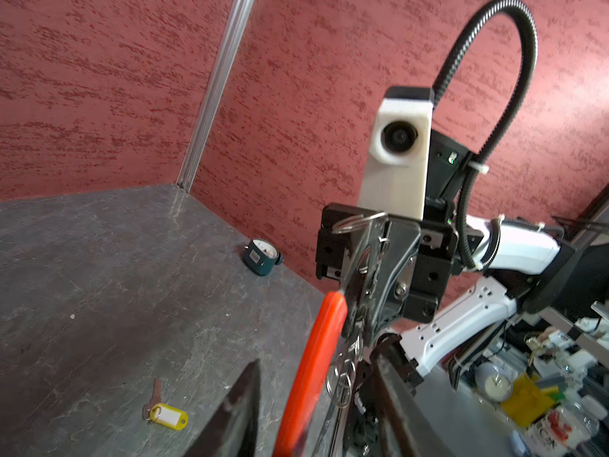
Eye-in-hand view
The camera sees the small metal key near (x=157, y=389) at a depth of 37.3 cm.
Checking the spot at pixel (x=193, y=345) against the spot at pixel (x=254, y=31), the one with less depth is the spot at pixel (x=193, y=345).
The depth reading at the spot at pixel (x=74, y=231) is 52.2 cm.
